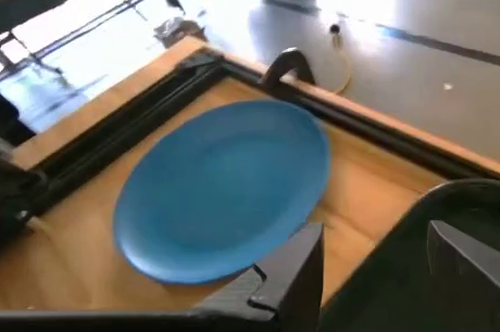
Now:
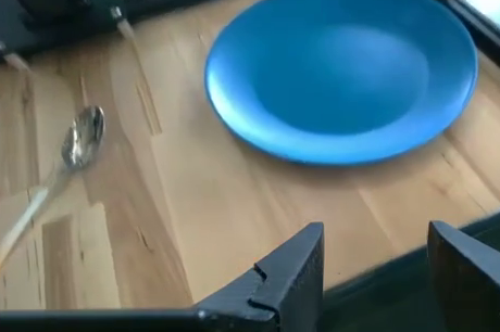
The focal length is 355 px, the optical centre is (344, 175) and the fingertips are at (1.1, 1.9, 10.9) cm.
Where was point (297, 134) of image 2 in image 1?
[211, 255]
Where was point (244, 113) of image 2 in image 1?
[158, 258]
